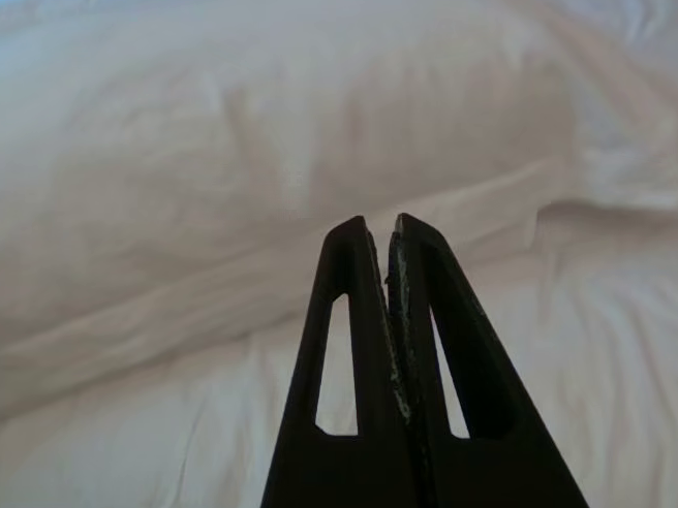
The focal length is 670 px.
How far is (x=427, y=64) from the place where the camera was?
1.655 feet

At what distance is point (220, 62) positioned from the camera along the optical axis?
49.8 centimetres

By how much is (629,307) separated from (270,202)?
1.021 ft

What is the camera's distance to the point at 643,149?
530mm

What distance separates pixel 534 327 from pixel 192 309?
0.889ft

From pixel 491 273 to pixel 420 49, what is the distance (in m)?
0.202

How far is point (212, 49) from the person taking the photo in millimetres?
505

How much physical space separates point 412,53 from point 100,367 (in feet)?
1.084

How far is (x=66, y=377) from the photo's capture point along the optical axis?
18.56 inches

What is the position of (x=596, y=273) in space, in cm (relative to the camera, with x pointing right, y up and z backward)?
(22.6, -1.7, -57.8)

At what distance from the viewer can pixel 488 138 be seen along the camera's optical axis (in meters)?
0.520

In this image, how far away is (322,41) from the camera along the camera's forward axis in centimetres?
51.0

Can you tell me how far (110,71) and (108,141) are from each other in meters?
0.063

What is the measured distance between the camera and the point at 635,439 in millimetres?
457

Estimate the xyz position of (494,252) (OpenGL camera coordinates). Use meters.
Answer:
(0.141, 0.001, -0.602)

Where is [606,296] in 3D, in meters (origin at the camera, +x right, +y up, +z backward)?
(0.226, -0.036, -0.556)

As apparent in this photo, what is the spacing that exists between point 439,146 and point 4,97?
0.323m

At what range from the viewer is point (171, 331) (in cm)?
48.4
